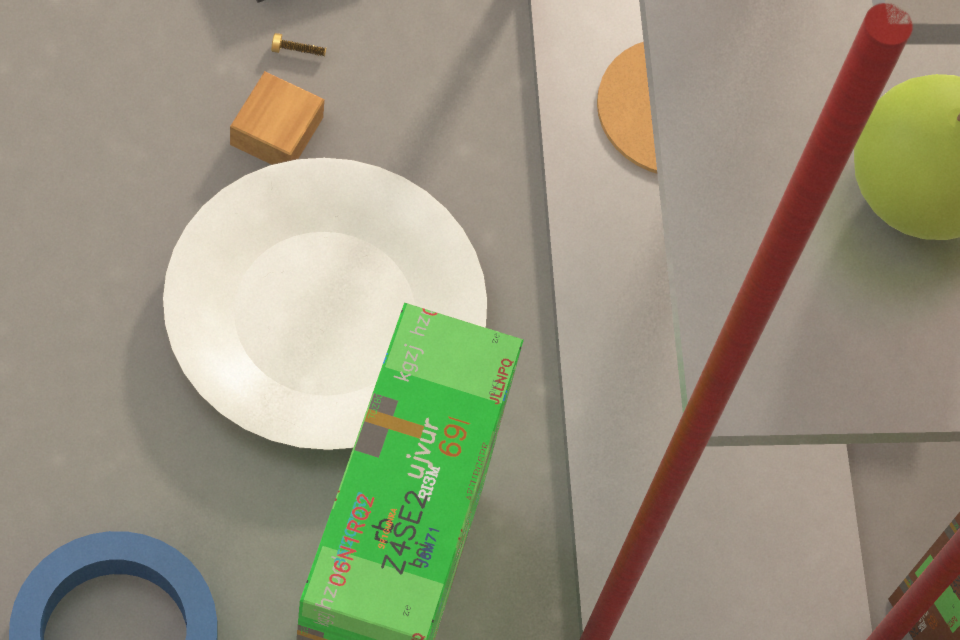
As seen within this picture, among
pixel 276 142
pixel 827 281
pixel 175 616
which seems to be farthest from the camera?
pixel 276 142

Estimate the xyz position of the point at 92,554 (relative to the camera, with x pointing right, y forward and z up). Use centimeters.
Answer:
(-20.5, 121.0, -12.4)

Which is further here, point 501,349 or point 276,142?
point 276,142

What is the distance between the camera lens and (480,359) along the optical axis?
1.08m

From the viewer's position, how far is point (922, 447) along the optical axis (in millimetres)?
1310

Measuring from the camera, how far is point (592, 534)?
1.26m

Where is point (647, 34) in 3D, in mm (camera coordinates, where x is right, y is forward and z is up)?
(75, 1026, 128)

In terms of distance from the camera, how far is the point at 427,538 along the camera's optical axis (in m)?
1.04

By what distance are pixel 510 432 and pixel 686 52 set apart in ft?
1.09

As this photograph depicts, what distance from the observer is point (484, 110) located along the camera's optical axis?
4.519ft

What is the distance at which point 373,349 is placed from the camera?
129.8cm

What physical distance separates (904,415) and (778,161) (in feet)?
0.42

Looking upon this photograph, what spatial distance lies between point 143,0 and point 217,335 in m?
0.23

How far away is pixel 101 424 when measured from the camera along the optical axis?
126.7 centimetres

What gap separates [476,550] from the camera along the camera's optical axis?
1257 millimetres

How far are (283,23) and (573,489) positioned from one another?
1.136ft

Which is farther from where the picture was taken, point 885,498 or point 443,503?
point 885,498
